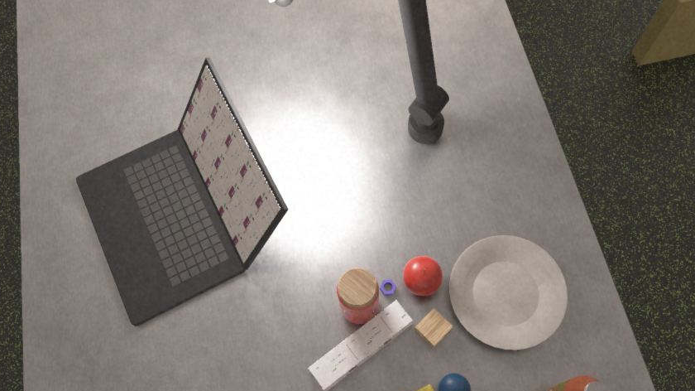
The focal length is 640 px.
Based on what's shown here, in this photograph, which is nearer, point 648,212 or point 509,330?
point 509,330

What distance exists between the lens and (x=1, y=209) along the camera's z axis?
2.087 metres

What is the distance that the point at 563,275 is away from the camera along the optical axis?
112.2 cm

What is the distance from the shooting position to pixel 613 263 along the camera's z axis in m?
1.929

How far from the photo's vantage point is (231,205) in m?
1.157

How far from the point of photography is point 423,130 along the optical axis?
122.7 centimetres

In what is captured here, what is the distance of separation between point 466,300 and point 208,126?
557mm

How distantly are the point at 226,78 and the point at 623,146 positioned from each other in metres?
1.361

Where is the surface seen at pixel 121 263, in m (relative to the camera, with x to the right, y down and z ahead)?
(-0.416, 0.125, 1.178)

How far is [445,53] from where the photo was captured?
4.368 feet

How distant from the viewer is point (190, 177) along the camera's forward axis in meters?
1.237

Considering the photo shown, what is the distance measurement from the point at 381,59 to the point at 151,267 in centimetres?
61.6

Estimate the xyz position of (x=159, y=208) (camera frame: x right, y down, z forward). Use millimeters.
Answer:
(-357, 24, 1215)

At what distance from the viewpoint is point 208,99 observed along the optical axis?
1.156 meters

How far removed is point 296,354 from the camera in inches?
43.85

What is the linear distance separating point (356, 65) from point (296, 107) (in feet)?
0.508

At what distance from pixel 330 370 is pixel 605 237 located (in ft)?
3.996

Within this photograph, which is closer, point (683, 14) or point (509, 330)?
point (509, 330)

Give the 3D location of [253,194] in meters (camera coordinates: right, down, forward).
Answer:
(-0.159, -0.002, 1.088)

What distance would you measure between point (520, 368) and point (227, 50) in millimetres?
854
